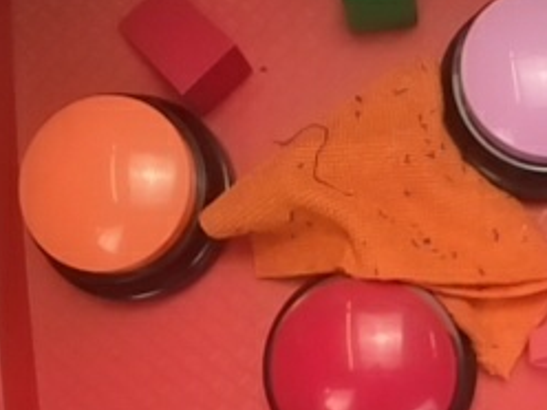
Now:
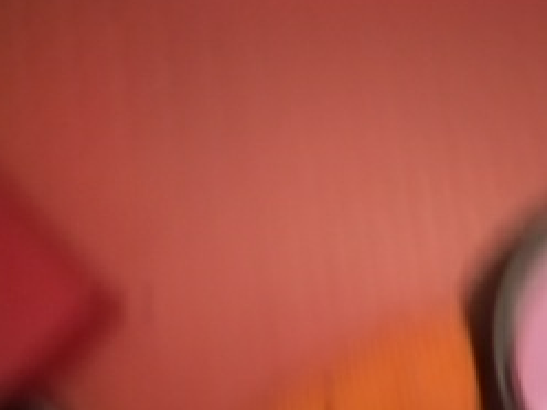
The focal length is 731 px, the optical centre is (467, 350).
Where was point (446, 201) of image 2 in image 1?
[436, 12]
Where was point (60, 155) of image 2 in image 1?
out of view
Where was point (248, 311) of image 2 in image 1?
[318, 76]
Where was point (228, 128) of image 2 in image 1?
out of view
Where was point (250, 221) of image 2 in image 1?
[321, 25]
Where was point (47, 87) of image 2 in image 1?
out of view
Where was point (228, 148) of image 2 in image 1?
out of view
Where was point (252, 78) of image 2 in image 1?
out of view
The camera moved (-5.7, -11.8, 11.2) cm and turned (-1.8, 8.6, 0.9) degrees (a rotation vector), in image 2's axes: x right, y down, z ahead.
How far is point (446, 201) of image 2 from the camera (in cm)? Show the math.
In image 1: (436, 12)
Lens distortion: small
Corrected for the turn = (436, 12) rotated by (1.8, -8.6, -0.9) degrees = (317, -22)
Parallax in y = -22 - 201 = -223 px
Pixels from centre = -22 - 350 = -372 px
Depth = (focal length · move down - pixels from centre · move ahead) / parallax = (731 · (-11.8) - (-372) · 11.2) / (-223) = (-8625.8 - (-4166.4)) / (-223) = -4459.4 / (-223) = 20.0 cm
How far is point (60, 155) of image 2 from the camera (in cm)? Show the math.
In image 1: out of view, so can't triangulate
Estimated depth ≈ 17.8 cm
